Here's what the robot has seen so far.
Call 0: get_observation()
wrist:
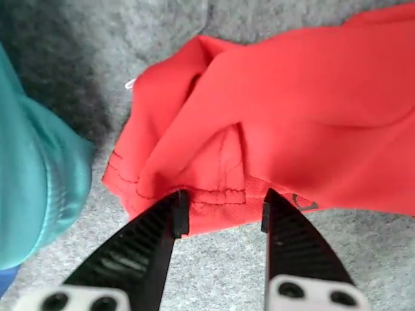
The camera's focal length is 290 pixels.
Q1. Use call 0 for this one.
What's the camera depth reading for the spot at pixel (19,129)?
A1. roughly 102 mm

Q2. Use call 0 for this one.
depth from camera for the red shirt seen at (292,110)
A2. roughly 134 mm

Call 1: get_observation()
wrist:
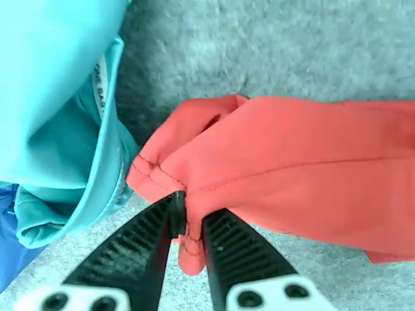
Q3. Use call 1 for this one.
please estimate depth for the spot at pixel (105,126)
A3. roughly 139 mm

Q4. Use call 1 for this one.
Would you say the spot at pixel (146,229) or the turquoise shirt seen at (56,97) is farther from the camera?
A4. the turquoise shirt seen at (56,97)

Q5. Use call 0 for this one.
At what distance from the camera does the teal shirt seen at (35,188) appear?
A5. roughly 108 mm

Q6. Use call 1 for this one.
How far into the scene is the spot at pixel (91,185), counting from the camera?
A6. roughly 141 mm

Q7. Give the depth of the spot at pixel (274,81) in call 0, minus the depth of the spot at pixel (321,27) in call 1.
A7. -40 mm

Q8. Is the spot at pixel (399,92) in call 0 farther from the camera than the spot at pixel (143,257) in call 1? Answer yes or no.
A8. yes

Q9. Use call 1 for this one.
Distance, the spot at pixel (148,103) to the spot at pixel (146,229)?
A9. roughly 102 mm

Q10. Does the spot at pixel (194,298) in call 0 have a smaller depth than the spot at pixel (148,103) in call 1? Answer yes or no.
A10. no

